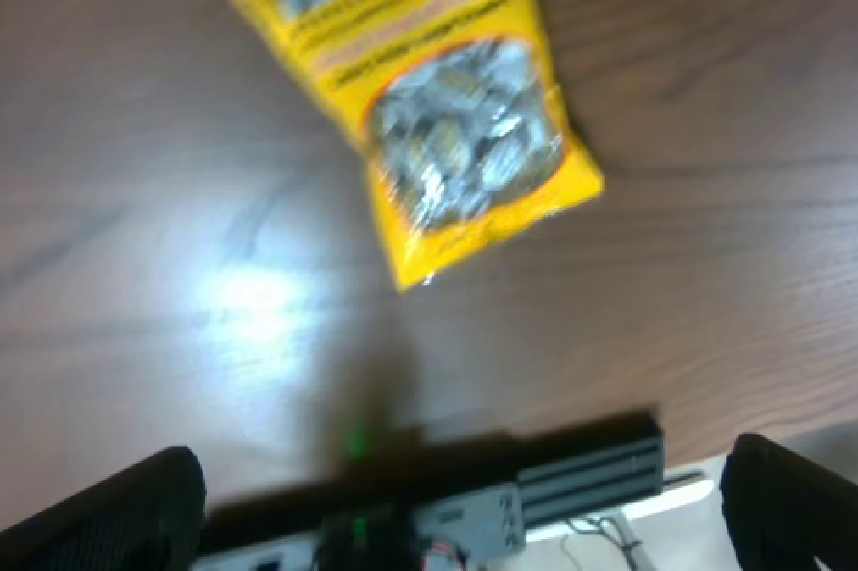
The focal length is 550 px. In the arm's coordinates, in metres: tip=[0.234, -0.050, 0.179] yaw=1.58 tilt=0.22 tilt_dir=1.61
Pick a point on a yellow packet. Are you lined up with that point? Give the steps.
Yellow packet: at (414, 49)
Going straight down, the gripper lands at: (372, 205)
Error right in the picture ≈ 0.020 m
Error up in the picture ≈ 0.064 m
Picture right, in the arm's axes = (cos(yaw), sin(yaw)) = (cos(1.58), sin(1.58)) = (-0.009, 1.000)
Picture up, in the arm's axes = (-sin(yaw), cos(yaw)) = (-1.000, -0.009)
Move = error right × picture right + error up × picture up = 0.020 × (-0.009, 1.000) + 0.064 × (-1.000, -0.009) = (-0.064, 0.019) m
Target = tip + move = (0.234, -0.050) + (-0.064, 0.019) = (0.170, -0.031) m
Length of the move = √((-0.064)² + 0.019²) = 0.067 m
Lined up (within 0.02 m)? 0.067 ≥ 0.02, so no
